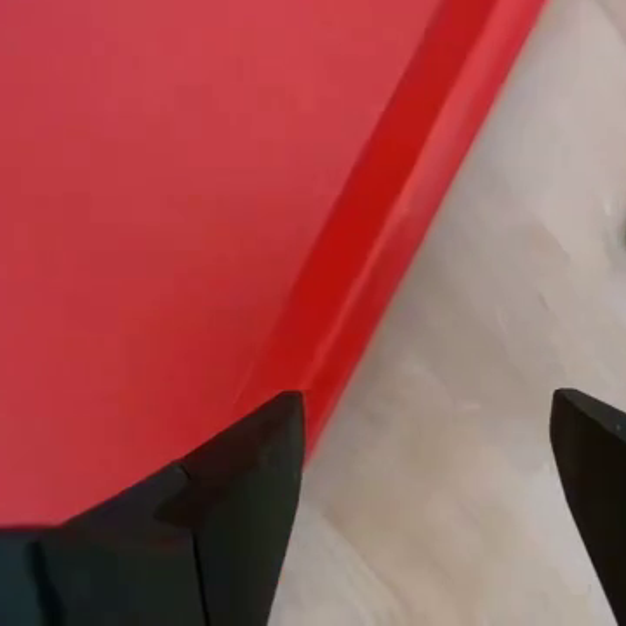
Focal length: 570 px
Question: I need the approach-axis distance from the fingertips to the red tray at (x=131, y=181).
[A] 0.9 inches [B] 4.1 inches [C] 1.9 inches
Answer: [C]

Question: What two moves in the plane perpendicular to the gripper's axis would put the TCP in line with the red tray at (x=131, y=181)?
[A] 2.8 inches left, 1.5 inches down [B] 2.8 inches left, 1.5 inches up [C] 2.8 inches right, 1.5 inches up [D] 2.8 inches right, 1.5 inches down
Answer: [B]

